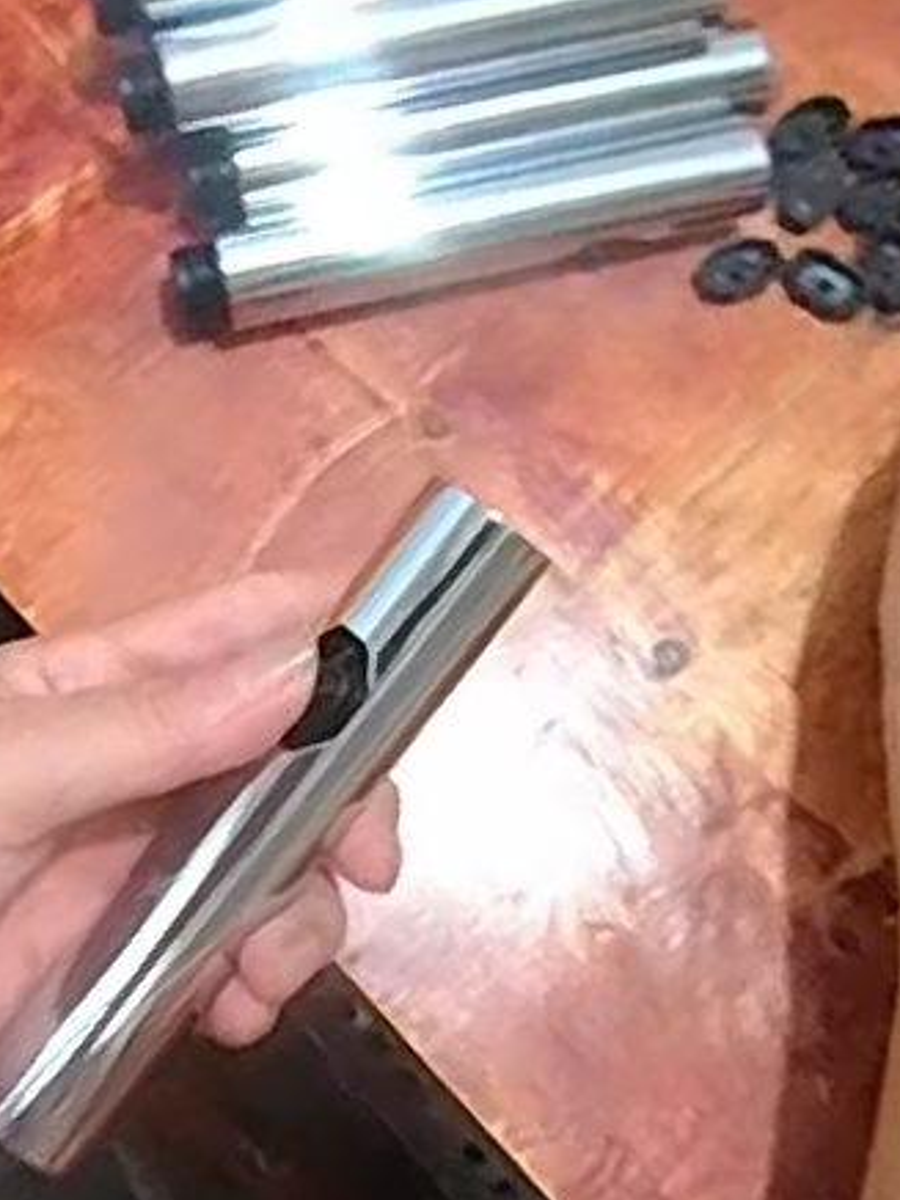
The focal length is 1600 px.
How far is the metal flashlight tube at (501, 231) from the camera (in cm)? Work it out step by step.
Endpoints: (163, 300), (767, 165)
Real size ≈ 15.5 cm
Size in the image = √((767 − 163)² + (300 − 165)²) = 619 px
Depth = focal length × real size ÷ size in the image = 1600 × 15.5 ÷ 619 = 40.1 cm
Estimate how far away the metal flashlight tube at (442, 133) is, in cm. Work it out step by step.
Endpoints: (184, 184), (766, 45)
Real size ≈ 15.3 cm
Size in the image = √((766 − 184)² + (184 − 45)²) = 598 px
Depth = focal length × real size ÷ size in the image = 1600 × 15.3 ÷ 598 = 40.9 cm
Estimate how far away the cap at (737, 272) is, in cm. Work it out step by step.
Endpoints: (694, 290), (779, 252)
Real size ≈ 2.4 cm
Size in the image = √((779 − 694)² + (290 − 252)²) = 93 px
Depth = focal length × real size ÷ size in the image = 1600 × 2.4 ÷ 93 = 41.3 cm
